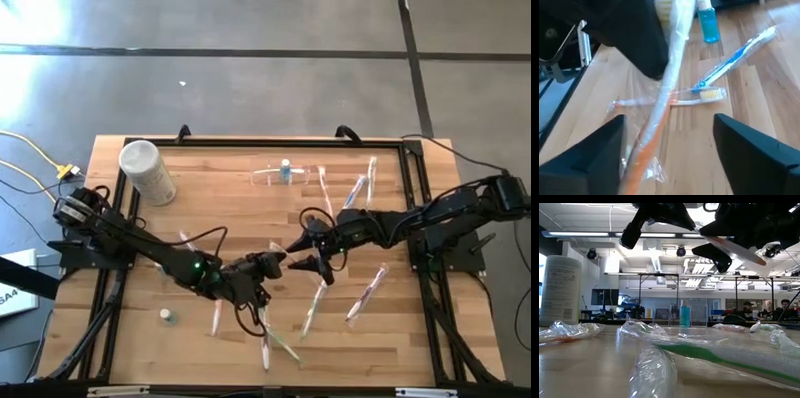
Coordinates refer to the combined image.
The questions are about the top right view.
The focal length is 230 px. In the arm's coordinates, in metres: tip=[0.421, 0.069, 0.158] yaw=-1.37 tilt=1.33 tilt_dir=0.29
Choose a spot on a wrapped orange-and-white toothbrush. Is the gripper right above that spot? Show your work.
Wrapped orange-and-white toothbrush: at (662, 90)
Going straight down, the gripper lands at: (674, 121)
Error right in the picture ≈ 0.002 m
Error up in the picture ≈ -0.002 m
Picture right, in the arm's axes = (cos(yaw), sin(yaw)) = (cos(-1.37), sin(-1.37)) = (0.199, -0.980)
Picture up, in the arm's axes = (-sin(yaw), cos(yaw)) = (0.980, 0.199)
Move = error right * picture right + error up * picture up = 0.002 * (0.199, -0.980) + (-0.002) * (0.980, 0.199) = (-0.002, -0.002) m
New position = tip + move = (0.421, 0.069) + (-0.002, -0.002) = (0.419, 0.067) m
Distance to move = sqrt((-0.002)^2 + (-0.002)^2) = 0.003 m
Lined up (within 0.02 m)? 0.003 < 0.02, so yes
